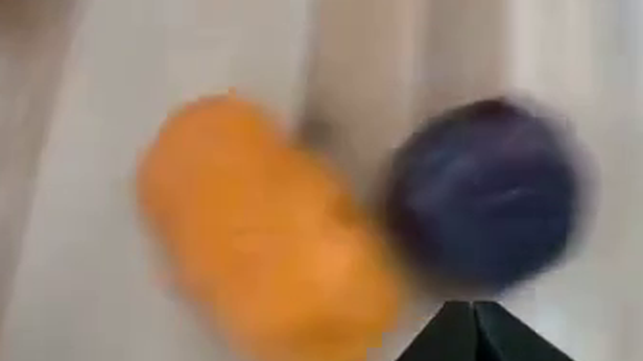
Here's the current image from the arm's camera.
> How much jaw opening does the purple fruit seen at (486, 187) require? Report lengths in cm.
6
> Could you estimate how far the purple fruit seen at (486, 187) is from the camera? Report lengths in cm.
17
